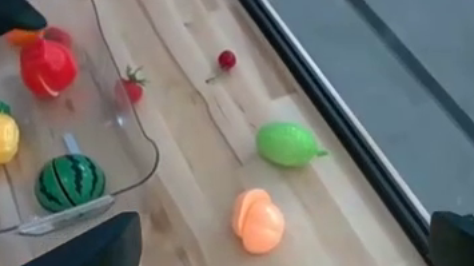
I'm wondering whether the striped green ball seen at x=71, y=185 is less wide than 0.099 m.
yes
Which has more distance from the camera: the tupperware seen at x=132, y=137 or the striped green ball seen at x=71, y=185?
the tupperware
